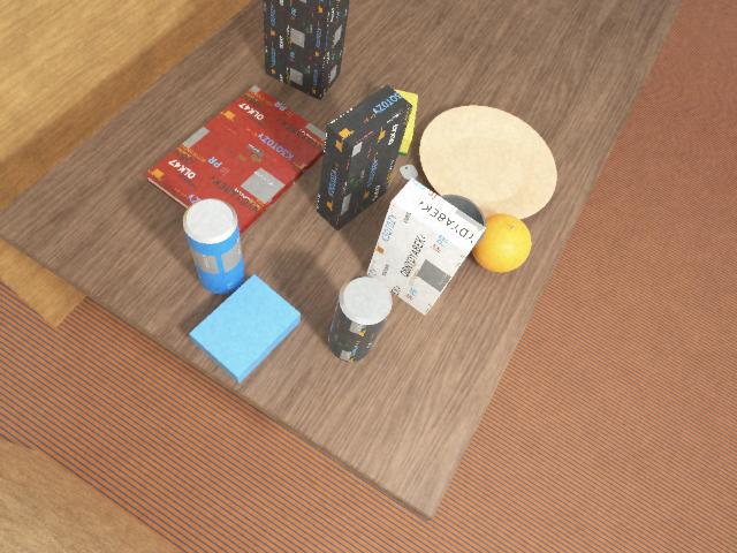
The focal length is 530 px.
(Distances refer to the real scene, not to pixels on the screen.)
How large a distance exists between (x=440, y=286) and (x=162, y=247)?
1.124 ft

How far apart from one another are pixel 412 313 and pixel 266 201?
238 mm

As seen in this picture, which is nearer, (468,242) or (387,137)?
(468,242)

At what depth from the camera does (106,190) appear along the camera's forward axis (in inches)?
26.55

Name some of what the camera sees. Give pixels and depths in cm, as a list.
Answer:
- can [214, 244]: 52.5 cm
- box [361, 156]: 57.7 cm

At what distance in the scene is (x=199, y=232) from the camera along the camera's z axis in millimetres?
521

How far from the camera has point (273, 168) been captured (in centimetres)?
70.9

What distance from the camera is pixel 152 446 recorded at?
3.665 feet

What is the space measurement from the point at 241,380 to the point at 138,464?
0.66 meters

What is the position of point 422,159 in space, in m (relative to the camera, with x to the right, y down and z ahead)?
(0.075, -0.165, 0.746)

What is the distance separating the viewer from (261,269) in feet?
2.17

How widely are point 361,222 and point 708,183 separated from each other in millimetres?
1488

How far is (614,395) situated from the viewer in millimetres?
1327

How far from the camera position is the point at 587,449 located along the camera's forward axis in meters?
1.26

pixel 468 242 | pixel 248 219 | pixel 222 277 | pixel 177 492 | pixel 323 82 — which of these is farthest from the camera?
pixel 177 492

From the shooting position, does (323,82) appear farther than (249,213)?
Yes

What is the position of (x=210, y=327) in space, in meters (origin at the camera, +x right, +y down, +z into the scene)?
(-0.176, 0.057, 0.587)

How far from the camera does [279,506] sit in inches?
43.48
